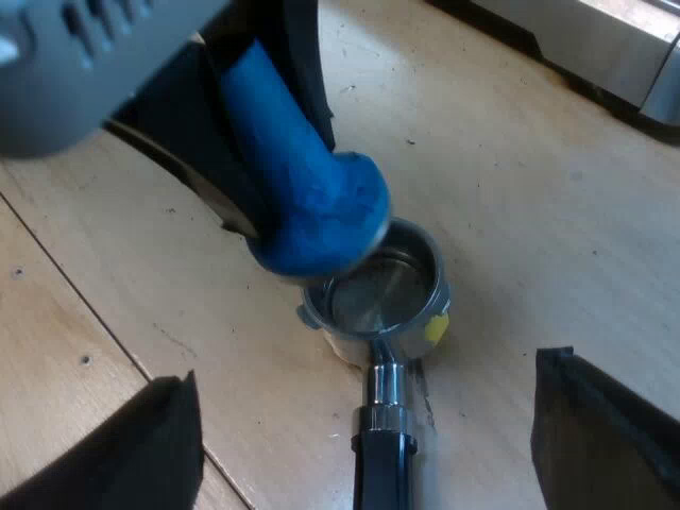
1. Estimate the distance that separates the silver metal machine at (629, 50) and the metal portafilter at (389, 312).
Approximately 15.8cm
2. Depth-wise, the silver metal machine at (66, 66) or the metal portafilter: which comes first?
The silver metal machine
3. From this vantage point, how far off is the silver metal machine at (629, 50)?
Approximately 29.1cm
